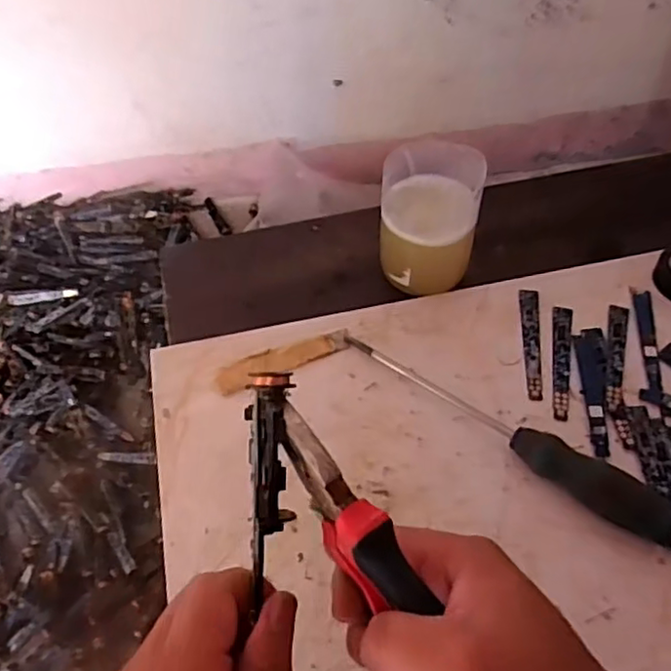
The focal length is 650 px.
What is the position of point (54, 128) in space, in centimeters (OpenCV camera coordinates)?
(-48.0, -35.3, 110.1)

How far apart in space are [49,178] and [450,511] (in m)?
1.027

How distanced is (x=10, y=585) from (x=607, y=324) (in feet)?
2.525

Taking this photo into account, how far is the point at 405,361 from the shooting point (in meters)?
0.485

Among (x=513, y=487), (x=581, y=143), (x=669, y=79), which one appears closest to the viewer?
(x=513, y=487)

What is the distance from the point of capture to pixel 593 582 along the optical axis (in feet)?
1.278

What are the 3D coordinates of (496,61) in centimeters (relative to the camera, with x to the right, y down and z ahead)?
(26.6, -45.0, 106.2)

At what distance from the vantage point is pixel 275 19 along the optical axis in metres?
1.011

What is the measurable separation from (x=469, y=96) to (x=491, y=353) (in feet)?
2.474

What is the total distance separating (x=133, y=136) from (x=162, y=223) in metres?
0.158

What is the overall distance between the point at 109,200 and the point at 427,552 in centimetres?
106.0

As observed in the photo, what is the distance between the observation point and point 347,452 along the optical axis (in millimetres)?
446

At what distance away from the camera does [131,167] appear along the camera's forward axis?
1.148 metres

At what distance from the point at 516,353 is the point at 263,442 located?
27.6 cm

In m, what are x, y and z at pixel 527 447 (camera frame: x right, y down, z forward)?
(0.127, 0.074, 0.426)

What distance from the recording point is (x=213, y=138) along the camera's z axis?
1.114 m

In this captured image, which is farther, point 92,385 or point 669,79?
point 669,79

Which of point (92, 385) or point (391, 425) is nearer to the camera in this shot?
point (391, 425)

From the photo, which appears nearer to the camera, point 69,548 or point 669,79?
point 69,548

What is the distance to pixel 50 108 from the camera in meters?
1.075

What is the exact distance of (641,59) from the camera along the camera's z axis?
3.519ft

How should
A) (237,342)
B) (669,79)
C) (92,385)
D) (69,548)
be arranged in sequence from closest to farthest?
1. (237,342)
2. (69,548)
3. (92,385)
4. (669,79)

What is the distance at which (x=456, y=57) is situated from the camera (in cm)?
105.2
